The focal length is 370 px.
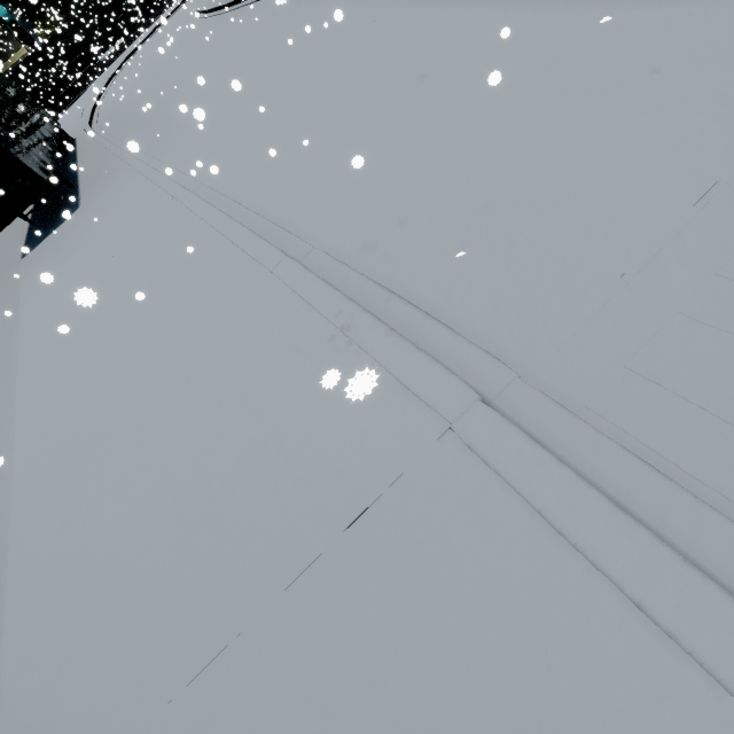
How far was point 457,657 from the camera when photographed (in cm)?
224

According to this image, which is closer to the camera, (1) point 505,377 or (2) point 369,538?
(2) point 369,538

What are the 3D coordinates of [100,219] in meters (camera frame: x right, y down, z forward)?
(-7.86, -4.35, 10.82)

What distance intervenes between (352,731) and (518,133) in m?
6.25

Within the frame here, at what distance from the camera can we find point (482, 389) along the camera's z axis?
127 inches

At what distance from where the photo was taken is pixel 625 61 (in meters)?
4.59

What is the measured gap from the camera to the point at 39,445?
228 inches

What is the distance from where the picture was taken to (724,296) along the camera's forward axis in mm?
2828

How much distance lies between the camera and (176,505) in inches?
152

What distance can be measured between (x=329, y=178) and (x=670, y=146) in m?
4.77

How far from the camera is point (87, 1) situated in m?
50.6

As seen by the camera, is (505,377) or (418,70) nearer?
(505,377)

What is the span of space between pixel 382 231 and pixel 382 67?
5.36m

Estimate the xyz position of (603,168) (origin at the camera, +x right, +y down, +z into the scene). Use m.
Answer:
(2.53, -2.13, 3.93)

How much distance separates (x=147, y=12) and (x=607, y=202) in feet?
227

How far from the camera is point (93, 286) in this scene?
8273 millimetres

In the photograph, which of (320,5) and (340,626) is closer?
(340,626)

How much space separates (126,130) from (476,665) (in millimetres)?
23832

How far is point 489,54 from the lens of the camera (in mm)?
6176

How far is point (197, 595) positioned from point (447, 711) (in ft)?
7.32

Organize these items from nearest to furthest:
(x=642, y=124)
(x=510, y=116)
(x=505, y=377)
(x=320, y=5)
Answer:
(x=505, y=377)
(x=642, y=124)
(x=510, y=116)
(x=320, y=5)

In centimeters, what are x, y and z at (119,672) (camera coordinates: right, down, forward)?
(-215, 265, 319)

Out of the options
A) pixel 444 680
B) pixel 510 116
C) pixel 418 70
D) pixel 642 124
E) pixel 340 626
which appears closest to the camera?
pixel 444 680
